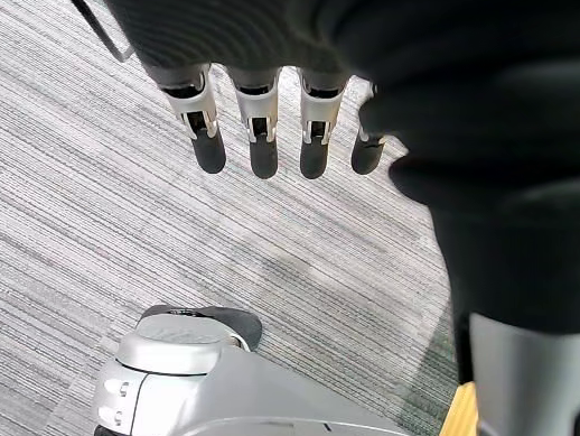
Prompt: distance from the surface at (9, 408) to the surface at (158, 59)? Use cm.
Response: approx 59.3 cm

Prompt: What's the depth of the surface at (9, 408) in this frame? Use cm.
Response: Estimated at 45.9 cm.

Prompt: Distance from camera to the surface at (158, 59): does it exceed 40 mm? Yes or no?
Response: Yes

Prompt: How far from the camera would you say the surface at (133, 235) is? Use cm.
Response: Roughly 54.4 cm from the viewpoint.

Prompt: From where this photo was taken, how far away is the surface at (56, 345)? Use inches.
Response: The surface at (56, 345) sits about 19.2 in away.

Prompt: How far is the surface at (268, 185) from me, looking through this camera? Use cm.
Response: Maybe 60.8 cm.

